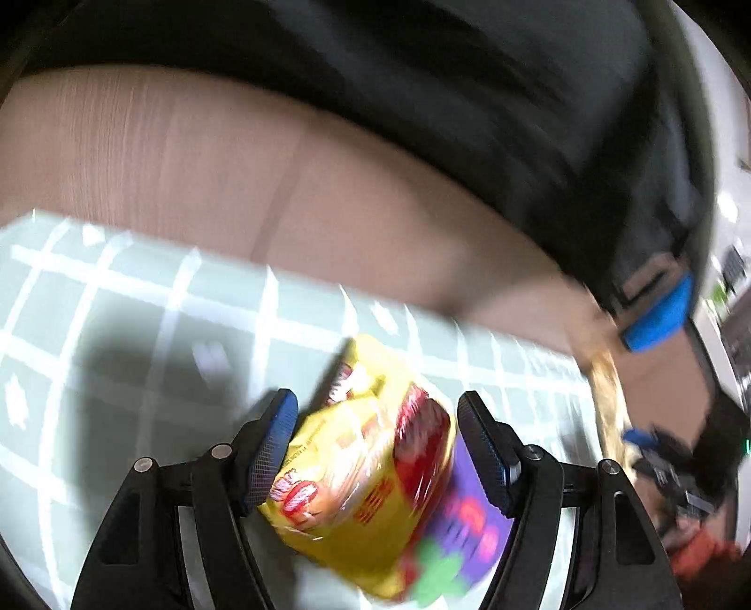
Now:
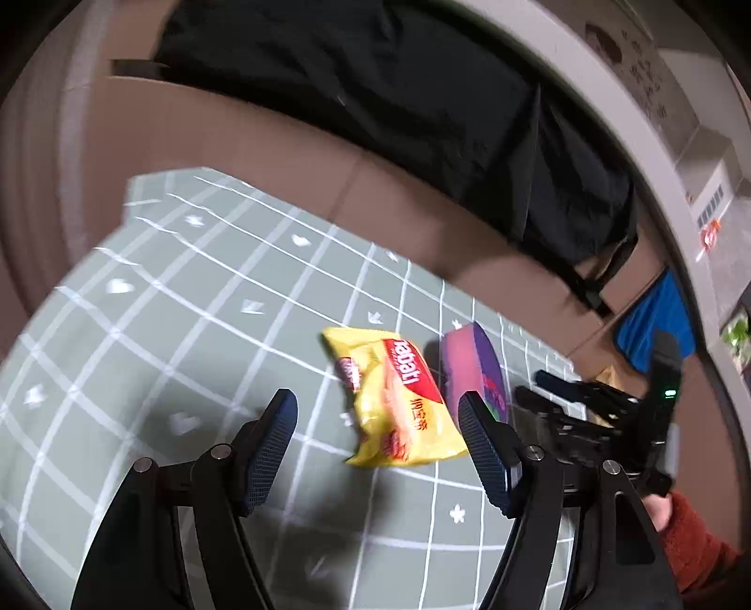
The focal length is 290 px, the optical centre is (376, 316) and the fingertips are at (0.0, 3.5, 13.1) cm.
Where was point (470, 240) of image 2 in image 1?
[503, 264]
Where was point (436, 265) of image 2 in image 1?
[444, 303]
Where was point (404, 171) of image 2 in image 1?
[400, 151]
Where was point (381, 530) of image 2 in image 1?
out of view
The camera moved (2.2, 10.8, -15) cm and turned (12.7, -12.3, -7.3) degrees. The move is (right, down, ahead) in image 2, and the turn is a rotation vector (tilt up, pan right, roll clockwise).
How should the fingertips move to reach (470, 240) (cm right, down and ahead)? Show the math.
Same point in image 1: (503, 264)
Lens distortion: small
Without the rotation = (503, 264) rotated by (-12.7, 12.3, 7.3) degrees = (587, 349)
Shift in x = 587 - 470 = 117 px
Pixels from centre = 587 - 376 = 211 px
Depth = (focal length * move right - pixels from centre * move ahead) / shift = (290 * 2.2 - 211 * (-15)) / 117 = (638 - (-3165)) / 117 = 3803 / 117 = 32.5 cm
Right of the camera ≈ 11.2 cm
Down from the camera ≈ -9.2 cm
From the fingertips = (right, down, depth) - fingertips = (11.2, -9.2, 32.5) - (0.0, 3.5, 13.1) = (11.2, -12.7, 19.4) cm
Between the fingers? no
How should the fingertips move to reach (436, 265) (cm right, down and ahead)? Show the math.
Same point in image 1: (444, 303)
Lens distortion: small
Without the rotation = (444, 303) rotated by (-12.7, 12.3, 7.3) degrees = (513, 383)
Shift in y = 383 - 265 = 118 px
Pixels from centre = 383 - 316 = 67 px
Depth = (focal length * move down - pixels from centre * move ahead) / shift = (290 * 10.8 - 67 * (-15)) / 118 = (3132 - (-1005)) / 118 = 4137 / 118 = 35.1 cm
Right of the camera ≈ 7.4 cm
Down from the camera ≈ -6.3 cm
From the fingertips = (right, down, depth) - fingertips = (7.4, -6.3, 35.1) - (0.0, 3.5, 13.1) = (7.4, -9.8, 22.0) cm
Between the fingers? no
